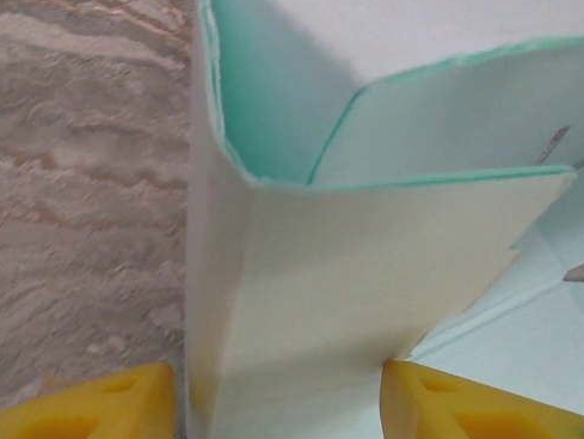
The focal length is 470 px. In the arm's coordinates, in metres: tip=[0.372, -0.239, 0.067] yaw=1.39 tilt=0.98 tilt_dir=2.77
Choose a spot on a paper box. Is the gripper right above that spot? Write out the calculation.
Paper box: at (350, 110)
Going straight down, the gripper lands at: (276, 390)
Gap right in the image ~ -0.009 m (as if seen from straight overhead; perspective puts the point's pixel right of the landing spot)
Gap up in the image ~ 0.018 m
Image right, in the arm's axes = (cos(yaw), sin(yaw)) = (cos(1.39), sin(1.39)) = (0.180, 0.984)
Image up, in the arm's axes = (-sin(yaw), cos(yaw)) = (-0.984, 0.180)
Move = gap right * image right + gap up * image up = -0.009 * (0.180, 0.984) + 0.018 * (-0.984, 0.180) = (-0.019, -0.006) m
New position = tip + move = (0.372, -0.239) + (-0.019, -0.006) = (0.353, -0.245) m
Distance to move = sqrt((-0.019)**2 + (-0.006)**2) = 0.01992 m
Lined up (within 0.02 m)? 0.01992 < 0.02, so yes
